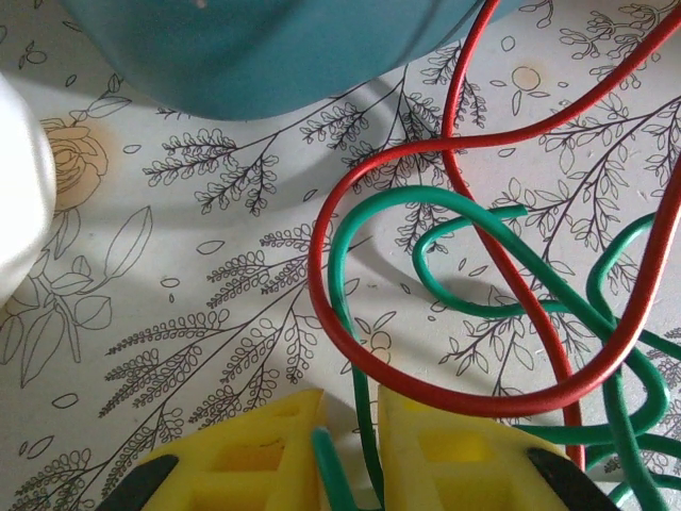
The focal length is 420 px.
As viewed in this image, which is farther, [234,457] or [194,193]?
[194,193]

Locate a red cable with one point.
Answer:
(320, 257)

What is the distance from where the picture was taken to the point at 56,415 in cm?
9.3

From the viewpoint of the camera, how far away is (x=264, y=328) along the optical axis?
0.331ft

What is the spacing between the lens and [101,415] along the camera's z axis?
0.306 ft

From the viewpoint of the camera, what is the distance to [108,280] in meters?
0.102

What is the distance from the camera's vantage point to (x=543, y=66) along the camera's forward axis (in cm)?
12.9

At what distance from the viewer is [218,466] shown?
0.216 feet

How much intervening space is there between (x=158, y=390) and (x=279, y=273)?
0.039 meters

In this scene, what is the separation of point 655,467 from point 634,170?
0.079 meters

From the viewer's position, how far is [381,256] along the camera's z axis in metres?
0.108

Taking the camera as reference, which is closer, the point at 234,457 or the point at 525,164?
the point at 234,457

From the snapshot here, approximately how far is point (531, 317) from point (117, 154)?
4.54 inches

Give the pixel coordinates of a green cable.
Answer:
[426, 192]

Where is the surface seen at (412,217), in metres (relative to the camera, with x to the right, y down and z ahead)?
(0.018, -0.010, 0.111)

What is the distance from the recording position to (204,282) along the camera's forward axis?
10.3 cm

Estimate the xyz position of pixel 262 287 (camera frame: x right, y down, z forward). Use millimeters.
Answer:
(-20, 8, 104)

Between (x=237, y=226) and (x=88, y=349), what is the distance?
0.046 m
